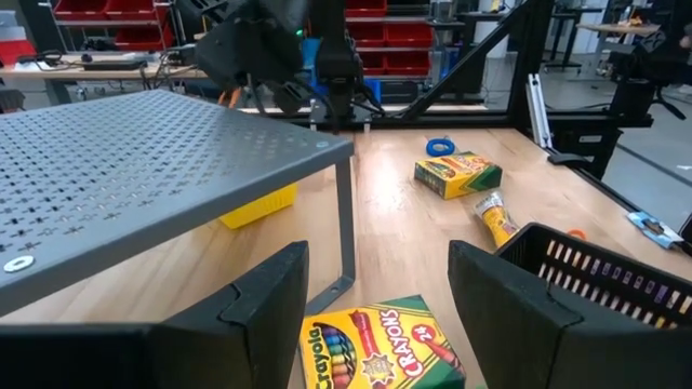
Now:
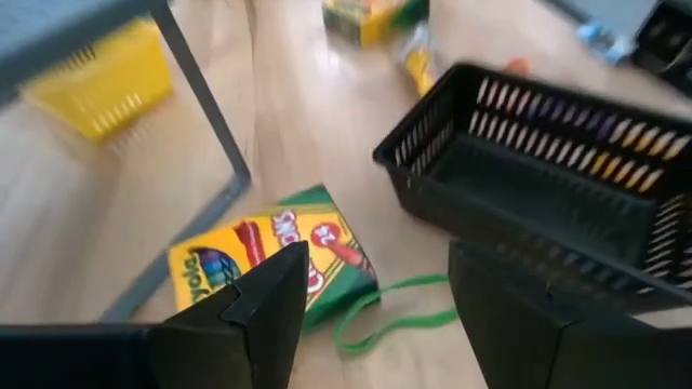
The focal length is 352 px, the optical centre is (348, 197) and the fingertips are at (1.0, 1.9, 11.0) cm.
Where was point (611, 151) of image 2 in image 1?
[667, 316]
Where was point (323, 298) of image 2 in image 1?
[422, 382]
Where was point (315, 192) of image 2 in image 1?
[413, 300]
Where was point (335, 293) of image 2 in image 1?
[432, 380]
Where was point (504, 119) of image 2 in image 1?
[567, 274]
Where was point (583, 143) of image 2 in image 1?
[639, 305]
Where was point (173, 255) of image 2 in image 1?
[302, 325]
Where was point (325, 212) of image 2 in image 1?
[423, 316]
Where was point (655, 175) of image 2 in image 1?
out of view
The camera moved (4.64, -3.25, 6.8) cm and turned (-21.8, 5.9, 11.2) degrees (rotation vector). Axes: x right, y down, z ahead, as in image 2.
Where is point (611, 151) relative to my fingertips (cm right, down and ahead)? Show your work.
Same point in image 1: (667, 316)
Lens distortion: small
Without the rotation = (667, 316) rotated by (21.8, -5.9, -11.2) degrees = (604, 121)
Shift in y = 121 - 151 = -30 px
Pixels from centre = 121 - 197 = -76 px
Depth = (focal length · move down - pixels from centre · move ahead) / shift = (352 · (-3.25) - (-76) · 6.8) / (-30) = (-1144 - (-516.8)) / (-30) = -627.2 / (-30) = 20.9 cm
Right of the camera ≈ 15.9 cm
Down from the camera ≈ -2.8 cm
From the fingertips = (right, down, depth) - fingertips = (15.9, -2.8, 20.9) - (1.0, 1.9, 11.0) = (14.9, -4.7, 9.9) cm
Between the fingers? no
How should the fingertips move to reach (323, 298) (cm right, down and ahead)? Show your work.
Same point in image 1: (422, 382)
Lens distortion: small
Without the rotation = (422, 382) rotated by (21.8, -5.9, -11.2) degrees = (397, 221)
Shift in y = 221 - 298 = -77 px
Pixels from centre = 221 - 197 = 24 px
Depth = (focal length · move down - pixels from centre · move ahead) / shift = (352 · (-3.25) - 24 · 6.8) / (-77) = (-1144 - 163.2) / (-77) = -1307.2 / (-77) = 17.0 cm
Right of the camera = (x - centre x) · depth / focal length = (323 - 348) · 17.0 / 352 = -1.2 cm
Down from the camera = (y - centre y) · depth / focal length = (298 - 197) · 17.0 / 352 = 4.9 cm
From the fingertips = (right, down, depth) - fingertips = (-1.2, 4.9, 17.0) - (1.0, 1.9, 11.0) = (-2.2, 3.0, 6.0) cm
Between the fingers? no
